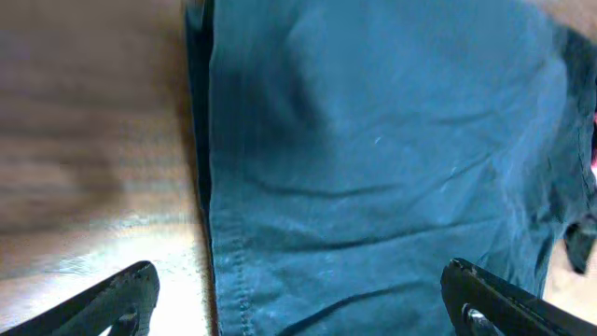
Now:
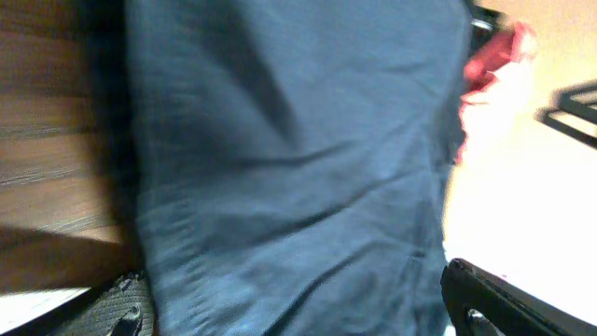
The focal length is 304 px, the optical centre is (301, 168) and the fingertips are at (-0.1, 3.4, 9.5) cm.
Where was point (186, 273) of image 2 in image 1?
[234, 258]
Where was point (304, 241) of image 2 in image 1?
[336, 261]
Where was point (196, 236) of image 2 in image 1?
[243, 235]
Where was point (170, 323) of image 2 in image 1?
[219, 290]
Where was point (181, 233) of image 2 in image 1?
[234, 231]
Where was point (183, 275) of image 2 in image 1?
[232, 259]
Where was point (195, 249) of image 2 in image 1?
[241, 244]
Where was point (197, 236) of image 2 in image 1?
[244, 235]
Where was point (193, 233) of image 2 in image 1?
[242, 233]
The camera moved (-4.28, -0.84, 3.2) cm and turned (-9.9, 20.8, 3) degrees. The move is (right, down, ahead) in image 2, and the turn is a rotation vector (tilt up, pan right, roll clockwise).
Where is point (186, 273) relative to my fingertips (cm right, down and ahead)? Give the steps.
Match in image 1: (234, 258)
Lens distortion: small
With the camera's turn undone = (234, 258) rotated by (9.9, -20.8, -3) degrees = (112, 219)
Parallax in x = 112 - 186 = -74 px
Pixels from centre = 112 - 301 = -189 px
Depth = (focal length * move right - pixels from centre * move ahead) / parallax = (304 * (-4.28) - (-189) * 3.2) / (-74) = (-1301.12 - (-604.8)) / (-74) = -696.32 / (-74) = 9.4 cm
Right of the camera = (x - centre x) * depth / focal length = (186 - 301) * 9.4 / 304 = -3.6 cm
Down from the camera = (y - centre y) * depth / focal length = (273 - 168) * 9.4 / 304 = 3.2 cm
Offset = (right, down, depth) - fingertips = (-3.6, 3.2, 9.4) - (-0.1, 3.4, 9.5) = (-3.5, -0.2, -0.1) cm
If I closed now, would that point be between the fingertips? maybe
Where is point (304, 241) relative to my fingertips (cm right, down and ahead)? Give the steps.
Match in image 1: (336, 261)
Lens distortion: small
With the camera's turn undone = (336, 261) rotated by (9.9, -20.8, -3) degrees = (228, 208)
Parallax in x = 228 - 304 = -76 px
Pixels from centre = 228 - 301 = -73 px
Depth = (focal length * move right - pixels from centre * move ahead) / parallax = (304 * (-4.28) - (-73) * 3.2) / (-76) = (-1301.12 - (-233.6)) / (-76) = -1067.52 / (-76) = 14.0 cm
Right of the camera = (x - centre x) * depth / focal length = (304 - 301) * 14.0 / 304 = 0.1 cm
Down from the camera = (y - centre y) * depth / focal length = (241 - 168) * 14.0 / 304 = 3.4 cm
Offset = (right, down, depth) - fingertips = (0.1, 3.4, 14.0) - (-0.1, 3.4, 9.5) = (0.2, 0.0, 4.5) cm
If I closed now, would that point be between the fingertips? no
